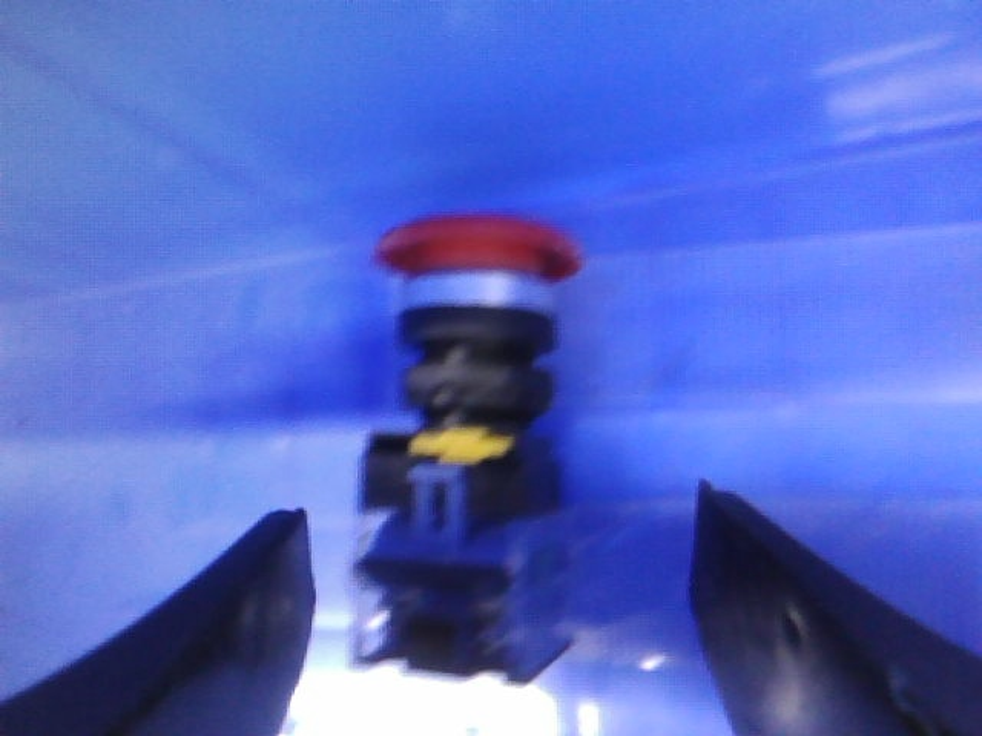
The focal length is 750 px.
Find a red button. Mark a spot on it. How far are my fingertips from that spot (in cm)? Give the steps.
Where the fingertips would meet: pixel (505, 557), depth ≈ 11.7 cm
Red button: pixel (451, 241), depth ≈ 13.0 cm
Ahead = object depth - fingertip depth = 13.0 - 11.7 = 1.3 cm
Right of the fingertips ≈ -0.9 cm
Down from the fingertips ≈ -5.1 cm
Distance = sqrt(ahead^2 + right^2 + down^2) = sqrt(1.3^2 + (-0.9)^2 + (-5.1)^2) = 5.3 cm
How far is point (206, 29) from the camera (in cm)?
10.1
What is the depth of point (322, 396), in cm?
17.5
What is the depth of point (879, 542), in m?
0.13
